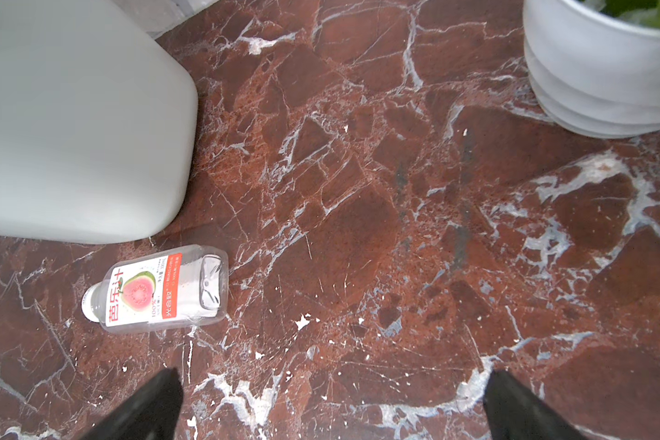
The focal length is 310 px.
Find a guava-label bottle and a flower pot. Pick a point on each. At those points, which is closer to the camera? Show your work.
Guava-label bottle: at (167, 289), depth ≈ 26.7 cm
Flower pot: at (611, 82), depth ≈ 14.0 cm
Compare the depths: 14.0 < 26.7
Answer: flower pot
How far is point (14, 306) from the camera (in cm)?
44.3
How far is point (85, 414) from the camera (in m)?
0.337
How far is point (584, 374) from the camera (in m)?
0.182
